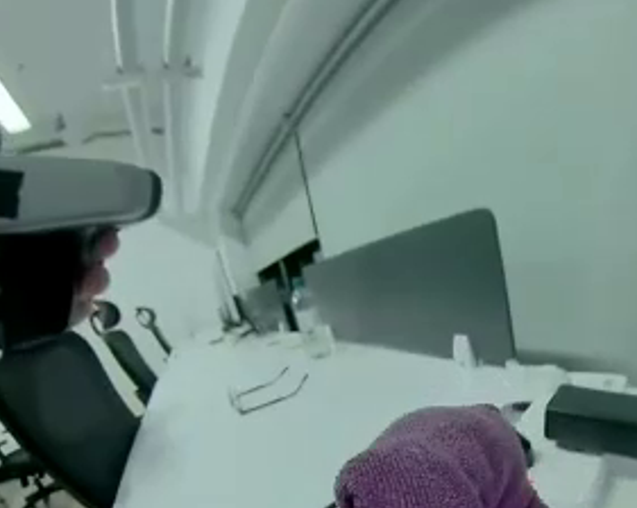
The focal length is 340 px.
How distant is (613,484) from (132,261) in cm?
383.7

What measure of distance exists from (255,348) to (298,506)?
3.662 feet

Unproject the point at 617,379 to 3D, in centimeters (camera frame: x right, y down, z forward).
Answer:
(31.5, 11.8, 25.5)

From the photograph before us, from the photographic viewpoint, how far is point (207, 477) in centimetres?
39.1

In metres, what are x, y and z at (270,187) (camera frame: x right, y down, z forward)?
(-0.295, -0.412, 2.247)

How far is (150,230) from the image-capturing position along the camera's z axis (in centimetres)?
351.3

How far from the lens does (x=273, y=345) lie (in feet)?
4.196

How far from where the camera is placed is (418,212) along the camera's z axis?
39.40 inches

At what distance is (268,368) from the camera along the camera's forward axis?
926 mm

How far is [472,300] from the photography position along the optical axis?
49.3 cm

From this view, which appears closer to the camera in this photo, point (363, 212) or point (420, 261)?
point (420, 261)

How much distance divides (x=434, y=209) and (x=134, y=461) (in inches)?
35.47

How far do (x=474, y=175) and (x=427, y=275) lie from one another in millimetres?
352

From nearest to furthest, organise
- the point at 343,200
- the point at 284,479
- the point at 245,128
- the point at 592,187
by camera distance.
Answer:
the point at 284,479, the point at 592,187, the point at 343,200, the point at 245,128

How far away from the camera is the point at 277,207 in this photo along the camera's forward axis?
7.219 feet

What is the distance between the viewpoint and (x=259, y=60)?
1.528 meters

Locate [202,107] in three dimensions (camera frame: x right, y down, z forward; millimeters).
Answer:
(-664, -833, 2033)

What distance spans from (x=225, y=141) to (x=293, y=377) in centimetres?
186.3

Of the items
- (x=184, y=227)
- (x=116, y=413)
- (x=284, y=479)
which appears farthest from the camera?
(x=184, y=227)

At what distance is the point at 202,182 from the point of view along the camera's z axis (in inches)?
113.25

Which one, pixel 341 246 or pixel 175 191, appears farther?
pixel 175 191

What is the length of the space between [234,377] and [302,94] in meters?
1.202

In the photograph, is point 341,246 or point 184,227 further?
point 184,227
